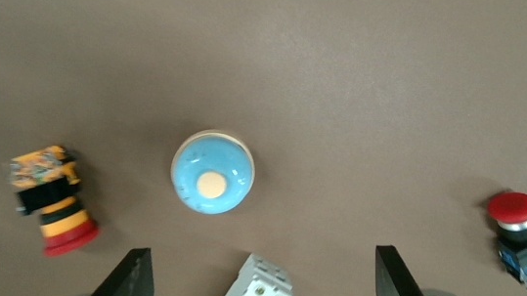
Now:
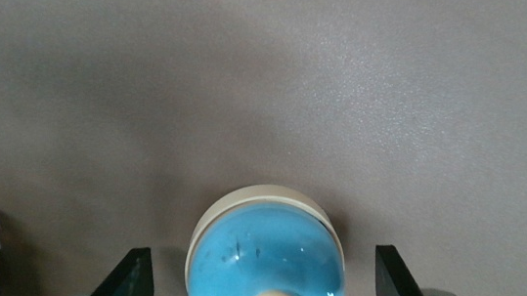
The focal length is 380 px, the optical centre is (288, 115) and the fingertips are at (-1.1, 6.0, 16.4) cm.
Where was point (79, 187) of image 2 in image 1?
[115, 135]
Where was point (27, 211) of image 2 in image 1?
[90, 149]
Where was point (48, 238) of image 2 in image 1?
[101, 164]
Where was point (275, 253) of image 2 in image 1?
[214, 157]
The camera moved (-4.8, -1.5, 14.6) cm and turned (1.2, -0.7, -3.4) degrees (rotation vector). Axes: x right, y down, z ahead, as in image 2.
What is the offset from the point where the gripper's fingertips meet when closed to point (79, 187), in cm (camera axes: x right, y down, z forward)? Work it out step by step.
Match in image 1: (115, 135)
Lens distortion: small
Without the rotation = (115, 135) rotated by (-1.2, 0.7, 3.4) degrees = (119, 133)
Parallax in y = 133 - 187 = -54 px
Pixels from centre = 133 - 115 = 18 px
Depth = (focal length · move down - pixels from centre · move ahead) / parallax = (380 · (-1.5) - 18 · 14.6) / (-54) = (-570 - 262.8) / (-54) = -832.8 / (-54) = 15.4 cm
Right of the camera = (x - centre x) · depth / focal length = (79 - 288) · 15.4 / 380 = -8.5 cm
Down from the camera = (y - centre y) · depth / focal length = (187 - 115) · 15.4 / 380 = 2.9 cm
From the fingertips = (right, down, depth) - fingertips = (-8.5, 2.9, 15.4) - (-1.1, 6.0, 16.4) = (-7.4, -3.1, -1.0) cm
Would closing now pinch that exact spot? no
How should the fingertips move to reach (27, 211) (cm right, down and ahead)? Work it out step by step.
Match in image 1: (90, 149)
Lens distortion: small
Without the rotation = (90, 149) rotated by (-1.2, 0.7, 3.4) degrees = (94, 145)
Parallax in x = 94 - 27 = 67 px
Pixels from centre = 94 - 288 = -194 px
Depth = (focal length · move right - pixels from centre · move ahead) / parallax = (380 · (-4.8) - (-194) · 14.6) / 67 = (-1824 - (-2832.4)) / 67 = 1008.4 / 67 = 15.1 cm
Right of the camera ≈ -10.5 cm
Down from the camera ≈ 3.9 cm
From the fingertips = (right, down, depth) - fingertips = (-10.5, 3.9, 15.1) - (-1.1, 6.0, 16.4) = (-9.4, -2.1, -1.3) cm
Would closing now pinch that exact spot? no
